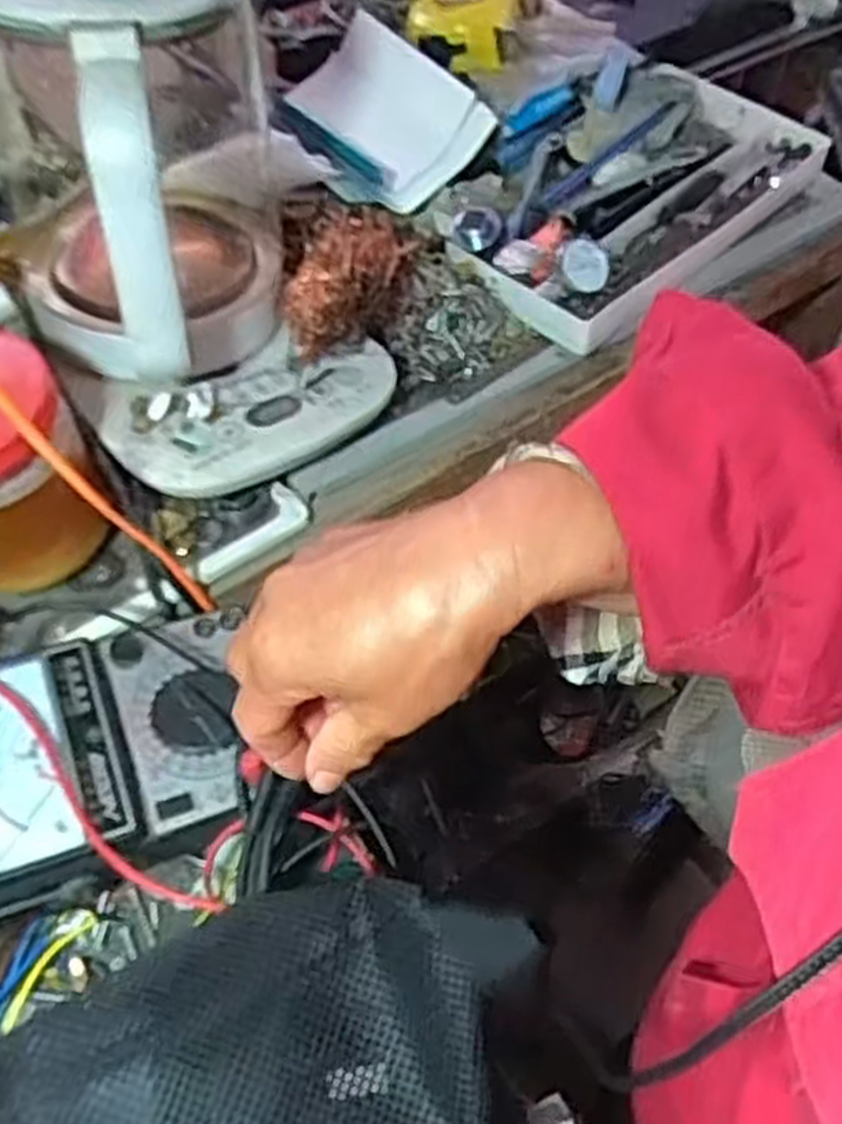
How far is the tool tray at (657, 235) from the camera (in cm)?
67.9
